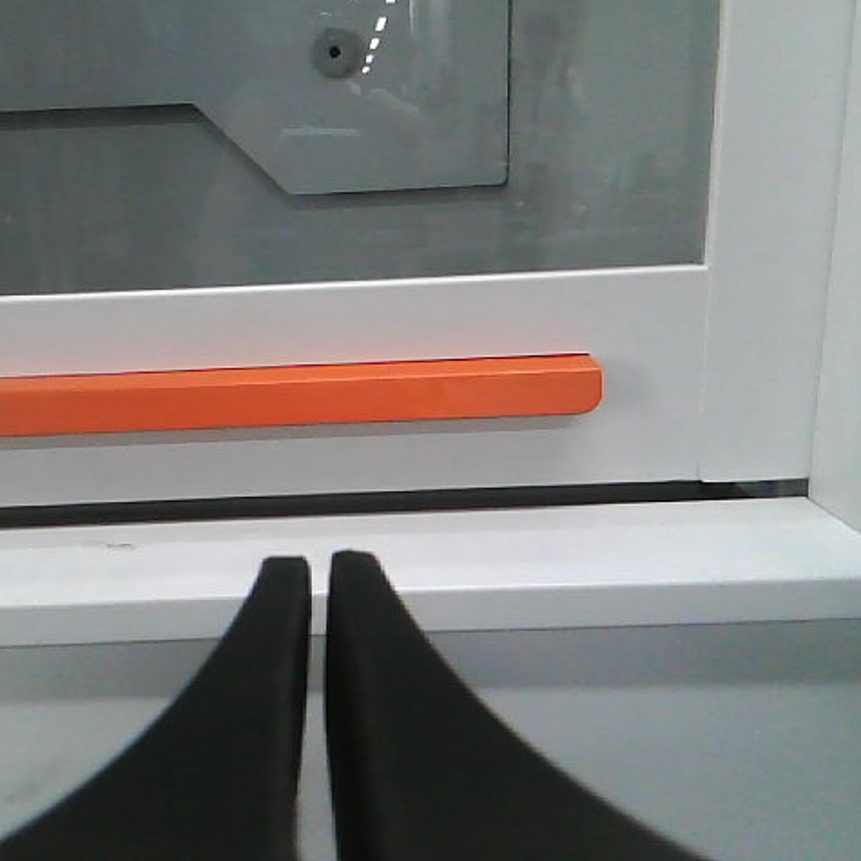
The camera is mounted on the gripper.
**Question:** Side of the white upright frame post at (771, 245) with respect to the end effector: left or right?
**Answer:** right

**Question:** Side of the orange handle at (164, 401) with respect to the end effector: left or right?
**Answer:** left

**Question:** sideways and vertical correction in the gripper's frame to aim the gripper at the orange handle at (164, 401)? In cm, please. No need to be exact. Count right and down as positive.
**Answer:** [-7, 8]

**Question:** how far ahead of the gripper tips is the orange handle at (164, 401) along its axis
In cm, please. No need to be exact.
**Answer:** 28

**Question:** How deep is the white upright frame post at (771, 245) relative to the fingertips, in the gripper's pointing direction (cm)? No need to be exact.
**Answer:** 30

